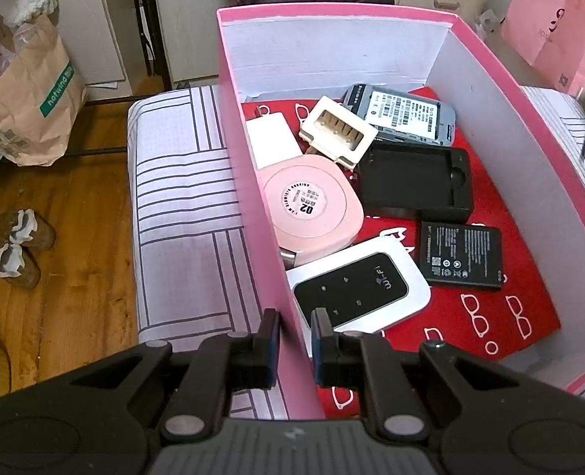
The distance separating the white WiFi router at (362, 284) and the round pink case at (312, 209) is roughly 0.059 m.
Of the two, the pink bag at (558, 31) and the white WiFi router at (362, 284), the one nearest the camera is the white WiFi router.
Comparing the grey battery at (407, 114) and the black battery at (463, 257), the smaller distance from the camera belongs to the black battery.
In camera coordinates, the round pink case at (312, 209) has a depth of 0.244 m.
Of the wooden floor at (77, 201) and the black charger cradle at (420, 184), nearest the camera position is the black charger cradle.
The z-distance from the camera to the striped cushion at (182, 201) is 0.272 m.
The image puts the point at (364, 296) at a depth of 0.230 m.
